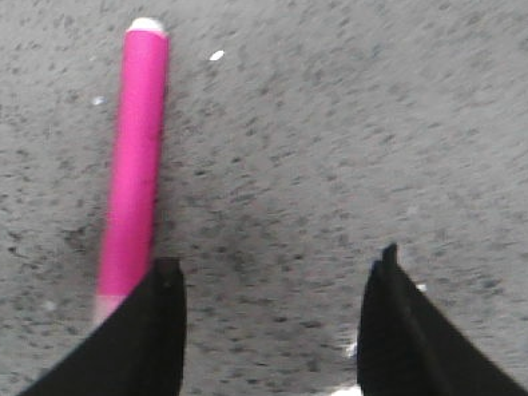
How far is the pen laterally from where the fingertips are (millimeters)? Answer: Left by 49 millimetres
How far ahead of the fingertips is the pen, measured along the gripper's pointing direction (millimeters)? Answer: Around 110 millimetres
